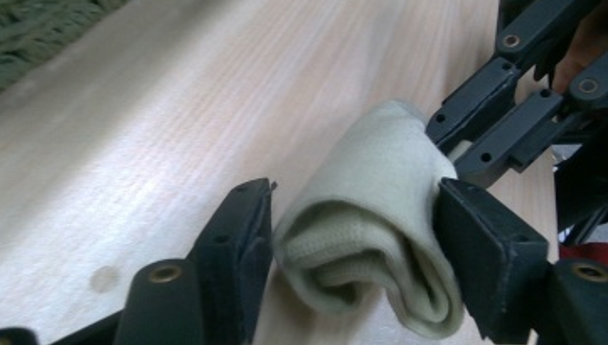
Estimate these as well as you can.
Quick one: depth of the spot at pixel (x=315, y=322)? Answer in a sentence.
Along the camera's viewing axis, the spot at pixel (x=315, y=322) is 4.1 inches out.

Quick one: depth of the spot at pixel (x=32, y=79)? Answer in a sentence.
Along the camera's viewing axis, the spot at pixel (x=32, y=79) is 4.2 inches out.

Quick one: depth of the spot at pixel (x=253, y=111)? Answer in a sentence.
Along the camera's viewing axis, the spot at pixel (x=253, y=111) is 5.1 inches out.

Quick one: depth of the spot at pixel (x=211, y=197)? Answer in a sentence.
Along the camera's viewing axis, the spot at pixel (x=211, y=197) is 4.3 inches out.

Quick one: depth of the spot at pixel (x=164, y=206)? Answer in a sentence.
Along the camera's viewing axis, the spot at pixel (x=164, y=206) is 4.1 inches out.

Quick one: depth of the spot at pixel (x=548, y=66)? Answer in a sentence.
Along the camera's viewing axis, the spot at pixel (x=548, y=66) is 5.6 inches out.

